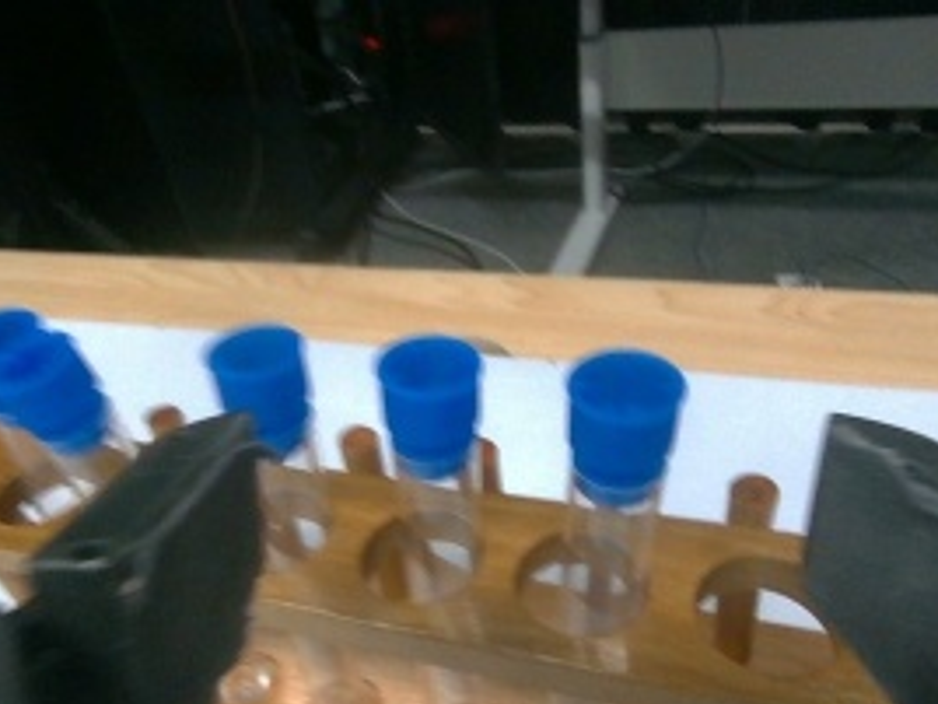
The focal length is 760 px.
distance camera to the blue cap @ (428,366) (m): 0.119
the blue cap @ (428,366) major axis length (m): 0.022
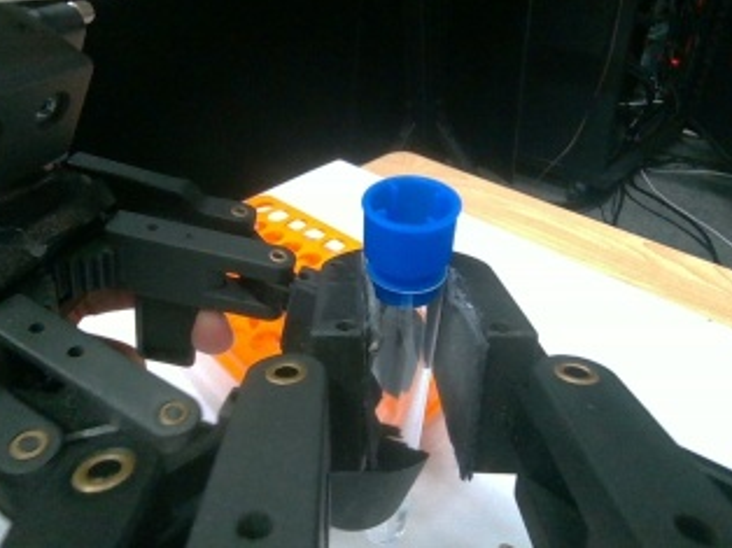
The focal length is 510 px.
distance camera to the blue cap (m): 0.074
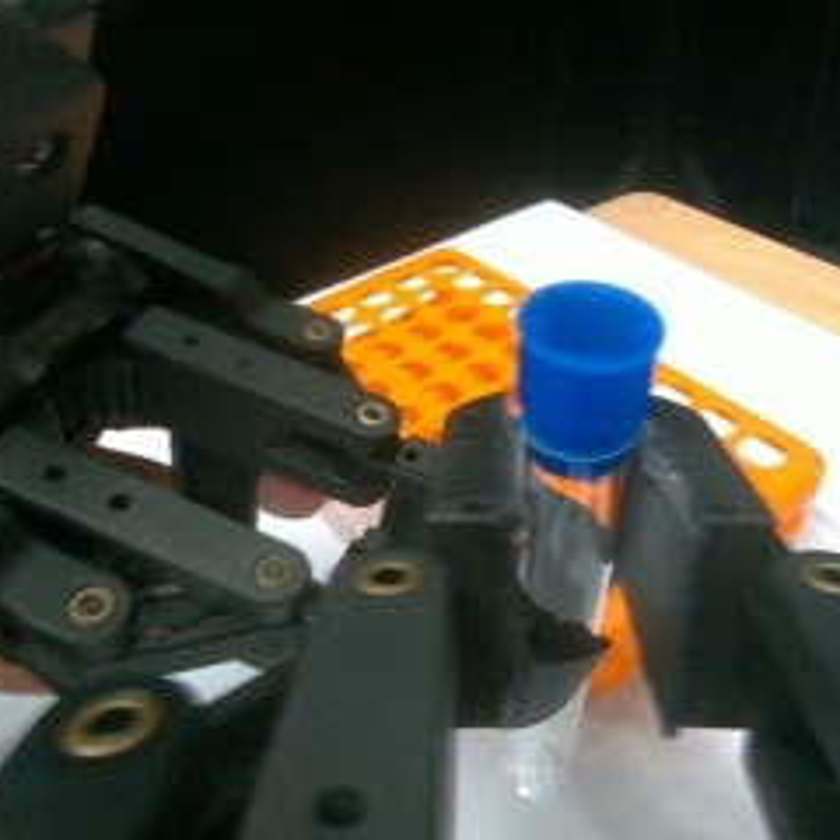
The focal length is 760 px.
distance camera to the blue cap (m): 0.073
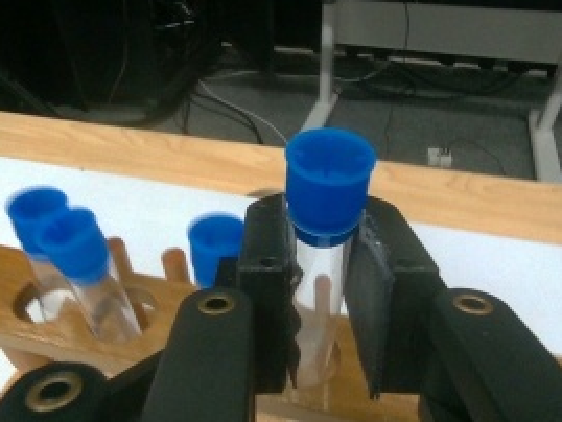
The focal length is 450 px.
distance camera to the blue-capped test tube @ (72,241) (m): 0.121
